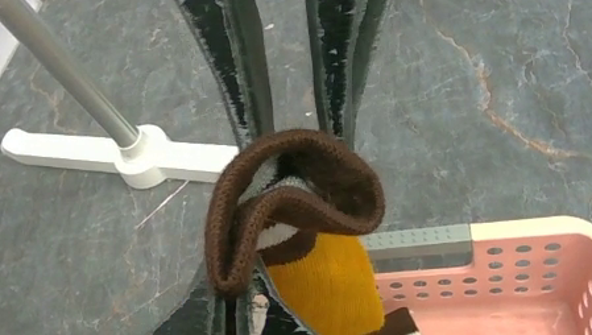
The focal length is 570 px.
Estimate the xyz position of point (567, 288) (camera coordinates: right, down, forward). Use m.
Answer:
(0.161, 0.073, 0.353)

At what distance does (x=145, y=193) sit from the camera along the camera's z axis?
52.8 centimetres

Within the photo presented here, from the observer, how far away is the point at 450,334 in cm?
37.5

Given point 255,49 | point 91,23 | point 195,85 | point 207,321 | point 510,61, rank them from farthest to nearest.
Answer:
point 91,23
point 195,85
point 510,61
point 255,49
point 207,321

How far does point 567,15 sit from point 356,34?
454mm

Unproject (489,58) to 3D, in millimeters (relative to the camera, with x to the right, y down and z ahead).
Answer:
(165, -93, 513)

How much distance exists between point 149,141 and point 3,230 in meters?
0.187

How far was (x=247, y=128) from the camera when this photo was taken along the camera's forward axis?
14.2cm

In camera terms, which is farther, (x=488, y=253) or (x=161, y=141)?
(x=161, y=141)

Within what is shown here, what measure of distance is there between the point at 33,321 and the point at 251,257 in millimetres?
438

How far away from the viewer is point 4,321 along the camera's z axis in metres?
0.482

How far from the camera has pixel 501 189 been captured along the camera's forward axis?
0.435 meters

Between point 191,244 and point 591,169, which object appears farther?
point 191,244

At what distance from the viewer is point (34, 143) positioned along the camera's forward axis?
0.588 m

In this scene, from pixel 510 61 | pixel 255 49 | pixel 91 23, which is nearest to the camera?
pixel 255 49

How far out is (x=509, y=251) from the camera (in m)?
0.330

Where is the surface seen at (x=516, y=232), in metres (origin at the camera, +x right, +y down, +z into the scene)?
(0.119, 0.036, 0.321)

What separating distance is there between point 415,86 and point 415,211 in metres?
0.131

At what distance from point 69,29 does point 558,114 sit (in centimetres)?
59.6

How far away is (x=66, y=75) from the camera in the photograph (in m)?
0.430

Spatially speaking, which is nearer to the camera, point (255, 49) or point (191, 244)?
point (255, 49)

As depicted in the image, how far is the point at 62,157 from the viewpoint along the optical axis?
56.6 centimetres

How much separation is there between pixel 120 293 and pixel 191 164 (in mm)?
129
